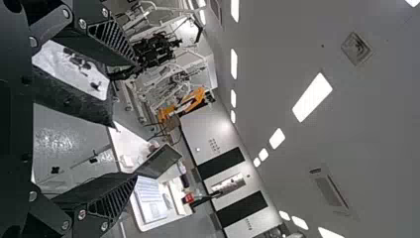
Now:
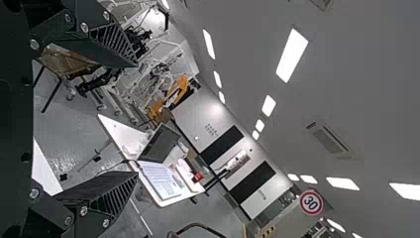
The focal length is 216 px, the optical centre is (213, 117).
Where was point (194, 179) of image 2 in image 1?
[184, 200]
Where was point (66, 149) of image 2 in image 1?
[69, 135]
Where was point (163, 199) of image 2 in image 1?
[147, 223]
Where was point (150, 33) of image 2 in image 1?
[180, 42]
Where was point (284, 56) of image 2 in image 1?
[305, 96]
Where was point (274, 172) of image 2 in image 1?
[267, 204]
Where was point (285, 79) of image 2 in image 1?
[300, 119]
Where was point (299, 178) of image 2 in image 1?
[290, 218]
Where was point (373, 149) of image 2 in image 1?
[376, 214]
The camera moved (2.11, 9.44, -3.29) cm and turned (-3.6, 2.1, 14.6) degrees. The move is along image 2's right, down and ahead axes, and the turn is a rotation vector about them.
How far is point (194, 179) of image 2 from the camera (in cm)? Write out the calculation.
Same point in image 1: (184, 200)
Lens distortion: small
Corrected for the turn = (184, 200) rotated by (3.6, -2.1, -14.6) degrees = (197, 191)
Shift in y = 191 - 179 = 12 px
Pixels from centre = 191 - 117 = 74 px
Depth = (focal length * move down - pixels from centre * move ahead) / shift = (216 * 9.44 - 74 * (-3.29)) / 12 = (2039.04 - (-243.46)) / 12 = 2282.5 / 12 = 190.2 cm
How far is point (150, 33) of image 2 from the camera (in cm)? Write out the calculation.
Same point in image 1: (180, 42)
Lens distortion: small
Corrected for the turn = (180, 42) rotated by (3.6, -2.1, -14.6) degrees = (151, 38)
Shift in y = 38 - 33 = 5 px, too small to triangulate
Estimated depth ≈ 315.0 cm
